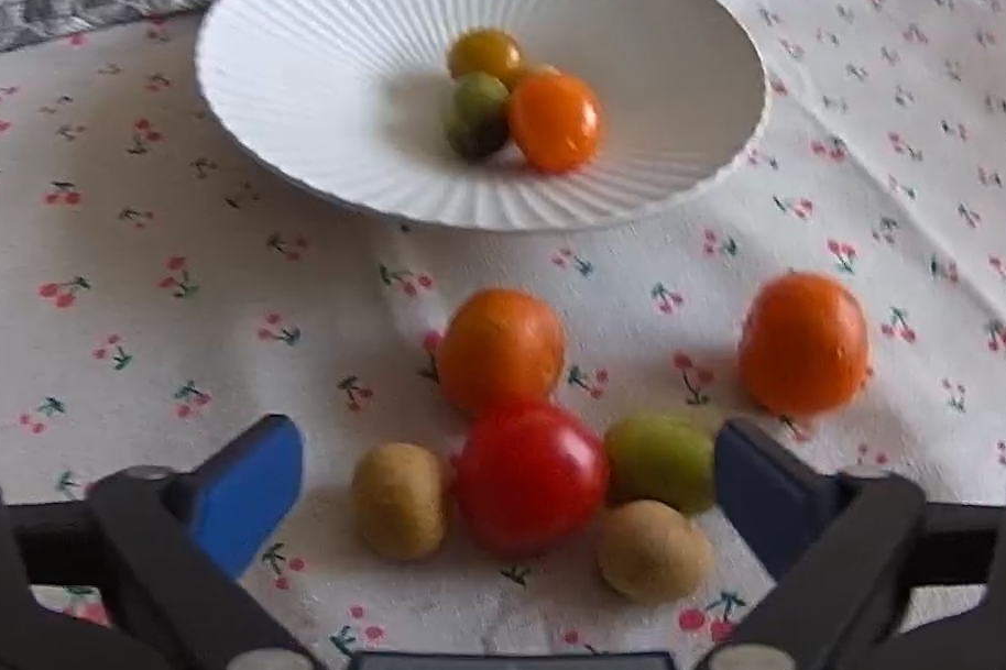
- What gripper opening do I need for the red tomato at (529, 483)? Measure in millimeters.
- 38 mm
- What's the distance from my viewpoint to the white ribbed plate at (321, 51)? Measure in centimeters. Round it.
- 32 cm
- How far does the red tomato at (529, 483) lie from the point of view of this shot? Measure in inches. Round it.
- 7 in
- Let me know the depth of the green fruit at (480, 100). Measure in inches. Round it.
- 11 in
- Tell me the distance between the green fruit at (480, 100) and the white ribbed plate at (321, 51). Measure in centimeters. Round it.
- 8 cm
